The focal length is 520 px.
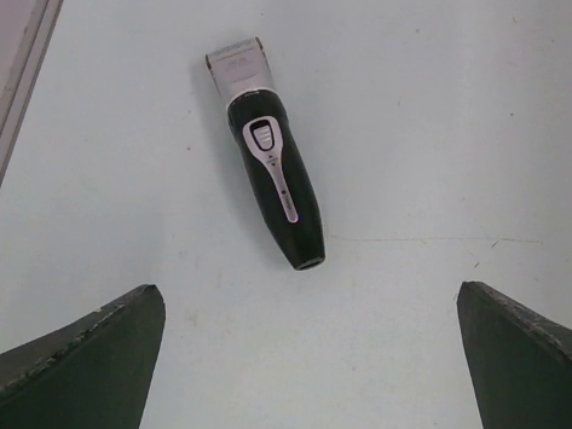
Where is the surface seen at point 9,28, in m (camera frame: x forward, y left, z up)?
(0.504, 0.259, 0.174)

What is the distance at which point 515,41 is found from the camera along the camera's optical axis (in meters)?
0.39

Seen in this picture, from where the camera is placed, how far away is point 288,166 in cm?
33.9

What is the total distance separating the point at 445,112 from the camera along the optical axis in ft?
1.24

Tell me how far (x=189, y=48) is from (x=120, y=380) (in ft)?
1.18

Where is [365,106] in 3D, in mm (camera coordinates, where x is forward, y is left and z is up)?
(389, -60, 80)

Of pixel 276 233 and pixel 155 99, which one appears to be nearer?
pixel 276 233

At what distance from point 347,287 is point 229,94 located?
15.9cm

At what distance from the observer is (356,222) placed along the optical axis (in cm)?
35.6

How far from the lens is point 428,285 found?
13.12 inches

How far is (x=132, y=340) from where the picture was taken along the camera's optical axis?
0.411 ft

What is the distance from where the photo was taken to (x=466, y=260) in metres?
0.34

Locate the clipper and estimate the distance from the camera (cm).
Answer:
(273,166), 33.8 cm

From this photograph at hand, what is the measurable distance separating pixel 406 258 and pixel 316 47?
0.607 feet

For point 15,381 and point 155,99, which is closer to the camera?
point 15,381

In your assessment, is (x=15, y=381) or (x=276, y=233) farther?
(x=276, y=233)

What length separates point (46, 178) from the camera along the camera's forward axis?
40.6 centimetres

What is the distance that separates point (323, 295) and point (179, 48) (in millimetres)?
238
